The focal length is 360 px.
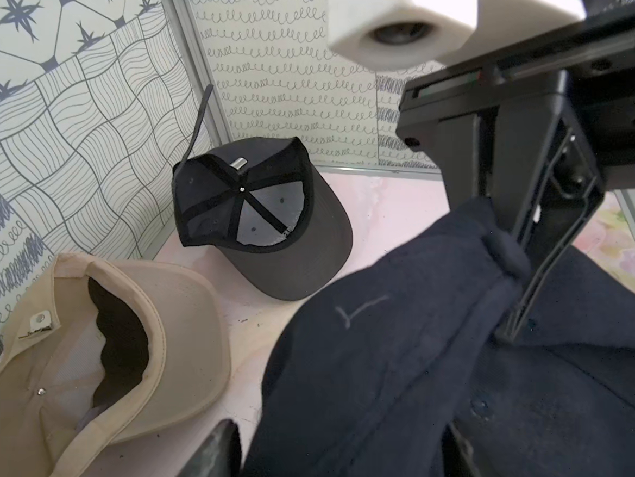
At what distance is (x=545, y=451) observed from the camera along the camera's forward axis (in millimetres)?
120

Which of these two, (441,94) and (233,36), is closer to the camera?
(441,94)

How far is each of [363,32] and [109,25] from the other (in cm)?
58.3

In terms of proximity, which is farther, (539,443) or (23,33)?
(23,33)

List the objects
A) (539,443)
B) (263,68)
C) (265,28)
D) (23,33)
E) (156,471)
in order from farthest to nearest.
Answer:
(263,68)
(265,28)
(23,33)
(156,471)
(539,443)

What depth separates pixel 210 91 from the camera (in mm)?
733

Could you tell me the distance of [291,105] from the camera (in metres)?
0.719

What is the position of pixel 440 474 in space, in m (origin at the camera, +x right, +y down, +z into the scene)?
(0.025, 0.045, 0.074)

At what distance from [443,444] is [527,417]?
68 mm

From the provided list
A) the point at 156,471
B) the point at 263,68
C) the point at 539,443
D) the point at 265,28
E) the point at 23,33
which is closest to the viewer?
the point at 539,443

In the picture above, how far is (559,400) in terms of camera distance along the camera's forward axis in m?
0.127

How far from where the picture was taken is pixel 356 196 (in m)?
0.632

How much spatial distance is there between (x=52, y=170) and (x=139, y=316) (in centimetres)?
20.1

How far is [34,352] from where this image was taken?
0.425 m

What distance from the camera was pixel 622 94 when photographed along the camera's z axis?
0.383 ft

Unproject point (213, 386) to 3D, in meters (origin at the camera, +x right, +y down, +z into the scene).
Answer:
(-0.116, 0.156, 0.426)

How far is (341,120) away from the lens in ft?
2.327

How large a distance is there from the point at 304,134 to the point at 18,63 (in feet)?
1.480

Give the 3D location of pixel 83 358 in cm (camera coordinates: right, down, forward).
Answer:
(-28.2, 13.5, 46.8)

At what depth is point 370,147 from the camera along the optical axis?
0.732 meters

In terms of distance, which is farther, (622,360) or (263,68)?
(263,68)

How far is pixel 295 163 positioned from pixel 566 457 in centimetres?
49.5

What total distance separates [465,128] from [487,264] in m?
0.067
